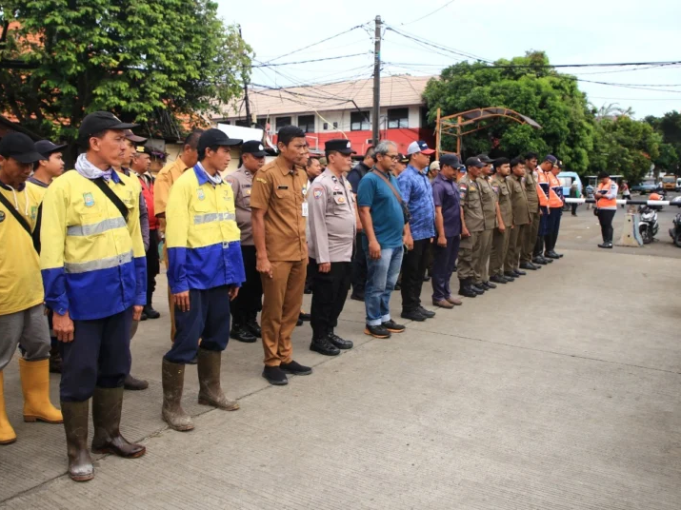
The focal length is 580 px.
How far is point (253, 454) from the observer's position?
3514 mm

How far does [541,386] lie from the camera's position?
4.74m

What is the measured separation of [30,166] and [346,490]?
9.57 feet

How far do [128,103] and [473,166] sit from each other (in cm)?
1083

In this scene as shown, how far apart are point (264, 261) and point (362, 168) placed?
160 inches

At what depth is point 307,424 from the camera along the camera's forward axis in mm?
3949

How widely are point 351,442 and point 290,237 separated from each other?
5.92ft

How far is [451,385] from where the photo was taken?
4.72 m

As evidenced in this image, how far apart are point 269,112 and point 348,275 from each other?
115 feet

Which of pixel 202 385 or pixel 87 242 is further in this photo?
pixel 202 385

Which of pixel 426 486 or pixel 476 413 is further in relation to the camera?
pixel 476 413

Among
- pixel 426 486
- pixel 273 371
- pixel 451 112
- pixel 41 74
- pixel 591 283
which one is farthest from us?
pixel 451 112

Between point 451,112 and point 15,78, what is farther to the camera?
point 451,112

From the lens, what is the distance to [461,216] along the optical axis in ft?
25.5

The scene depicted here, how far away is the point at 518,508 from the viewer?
2.97 meters

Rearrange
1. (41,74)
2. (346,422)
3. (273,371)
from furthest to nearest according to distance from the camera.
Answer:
(41,74) → (273,371) → (346,422)

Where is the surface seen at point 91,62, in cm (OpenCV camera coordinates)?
(-631, -490, 1476)

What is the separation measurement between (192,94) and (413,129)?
1991 cm

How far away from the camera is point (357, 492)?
311cm

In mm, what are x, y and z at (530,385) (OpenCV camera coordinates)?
(1562, 1079, 4758)

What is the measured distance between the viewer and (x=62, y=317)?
10.1 feet

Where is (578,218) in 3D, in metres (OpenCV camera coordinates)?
(10.29, -1.58, 24.94)

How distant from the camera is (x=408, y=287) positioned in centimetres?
694
